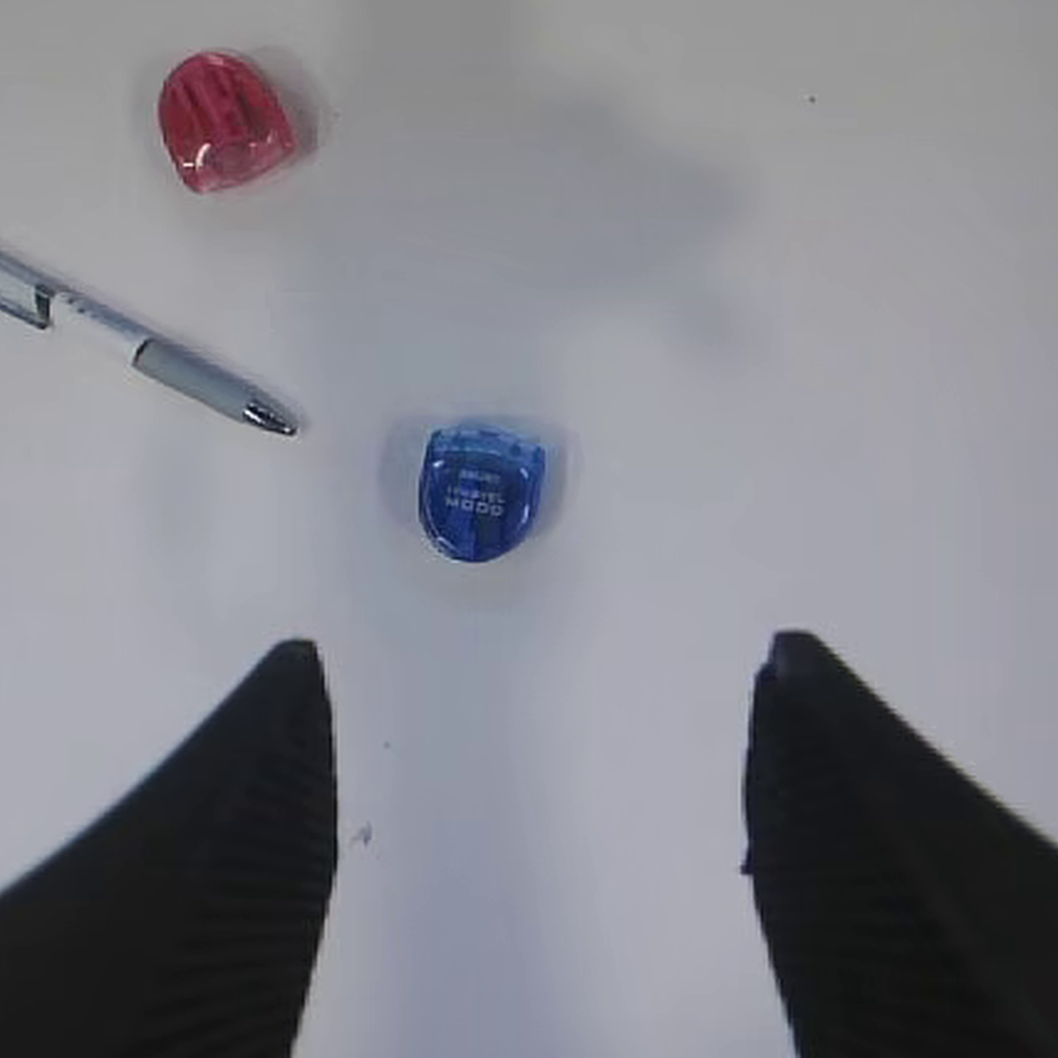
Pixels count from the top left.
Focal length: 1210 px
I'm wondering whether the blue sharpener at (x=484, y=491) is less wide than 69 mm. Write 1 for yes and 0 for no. 1
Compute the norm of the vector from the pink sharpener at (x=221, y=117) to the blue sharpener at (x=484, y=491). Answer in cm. 14.6 cm
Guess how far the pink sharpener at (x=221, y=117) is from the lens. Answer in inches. 15.2 in
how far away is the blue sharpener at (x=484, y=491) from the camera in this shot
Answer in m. 0.370 m
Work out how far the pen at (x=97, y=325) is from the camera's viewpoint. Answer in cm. 39.5 cm
